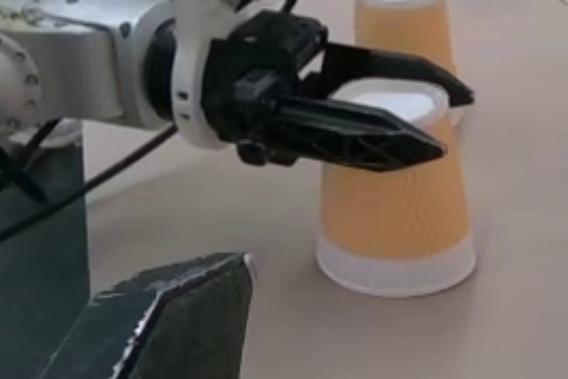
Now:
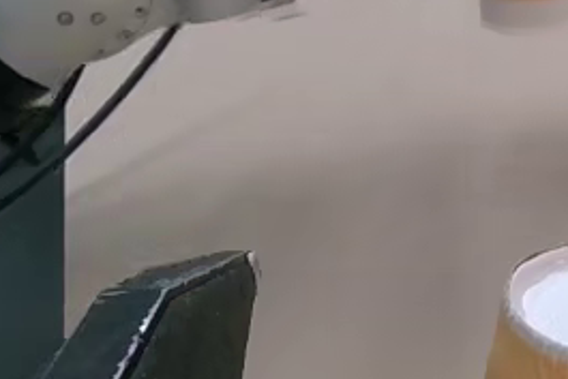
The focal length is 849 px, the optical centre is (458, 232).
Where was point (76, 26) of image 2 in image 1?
moved
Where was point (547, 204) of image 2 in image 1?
[548, 208]
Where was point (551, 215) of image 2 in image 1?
[553, 218]
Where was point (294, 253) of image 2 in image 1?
[303, 265]
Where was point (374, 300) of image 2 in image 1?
[382, 306]
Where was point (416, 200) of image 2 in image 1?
hidden
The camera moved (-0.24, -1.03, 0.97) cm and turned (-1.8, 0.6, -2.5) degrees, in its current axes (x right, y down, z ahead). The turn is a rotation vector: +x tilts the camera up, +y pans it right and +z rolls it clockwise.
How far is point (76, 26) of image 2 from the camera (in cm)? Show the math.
Same point in image 1: it moved, so can't triangulate
Estimated depth ≈ 32.6 cm
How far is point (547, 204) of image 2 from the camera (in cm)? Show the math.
Same point in image 1: (548, 208)
Lens distortion: small
Without the rotation = (548, 208) rotated by (1.8, -0.6, 2.5) degrees = (541, 185)
Parallax in y = 185 − 204 = -19 px
Pixels from centre = 185 − 232 = -47 px
Depth = (focal length × move down − pixels from centre × move ahead) ÷ parallax = (849 × (-1.03) − (-47) × 0.97) ÷ (-19) = (-874.47 − (-45.59)) ÷ (-19) = -828.88 ÷ (-19) = 43.6 cm
